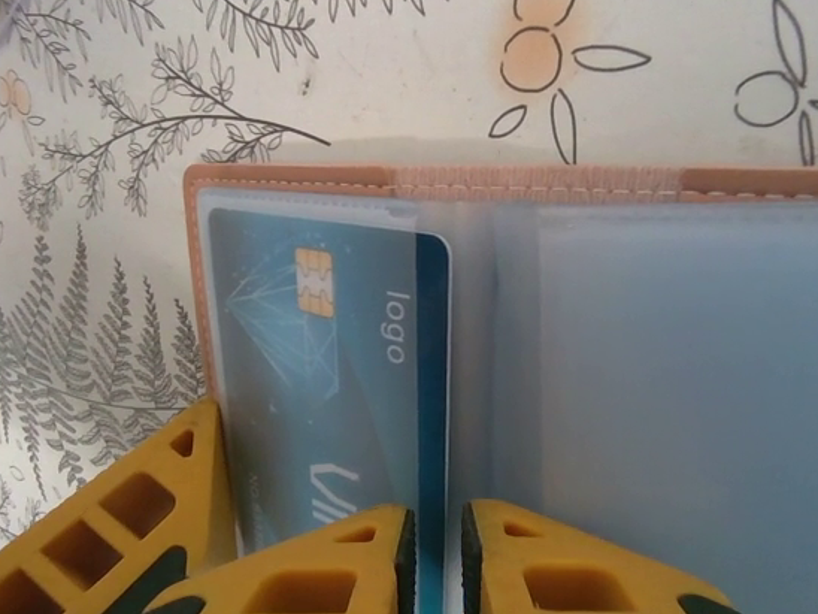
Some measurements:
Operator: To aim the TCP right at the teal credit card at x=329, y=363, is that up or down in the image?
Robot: up
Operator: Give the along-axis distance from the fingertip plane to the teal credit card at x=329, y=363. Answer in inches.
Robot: 0.6 inches
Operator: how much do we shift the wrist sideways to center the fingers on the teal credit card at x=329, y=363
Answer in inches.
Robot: 0.7 inches left
